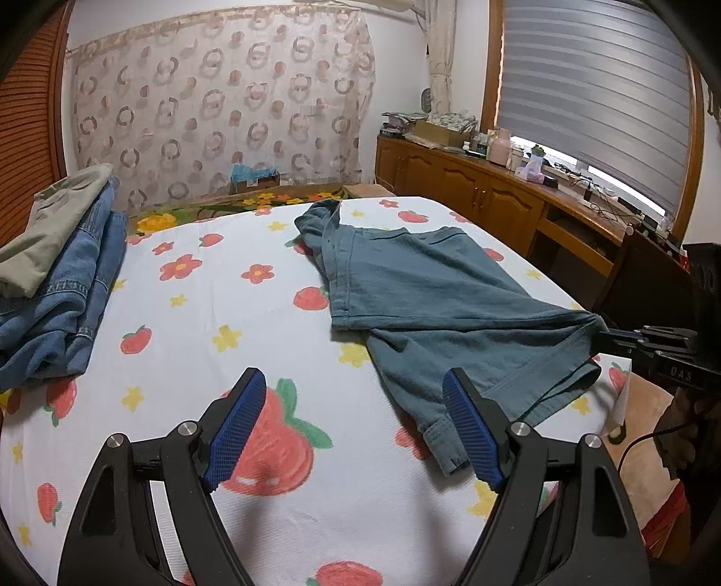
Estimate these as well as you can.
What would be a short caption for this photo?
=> Robot grippers and clothes in a bedroom
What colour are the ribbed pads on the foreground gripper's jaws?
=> Blue
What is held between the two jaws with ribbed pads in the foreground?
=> Nothing
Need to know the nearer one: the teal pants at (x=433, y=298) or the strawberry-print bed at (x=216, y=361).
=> the strawberry-print bed
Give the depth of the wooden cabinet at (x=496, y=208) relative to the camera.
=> 128.1 centimeters
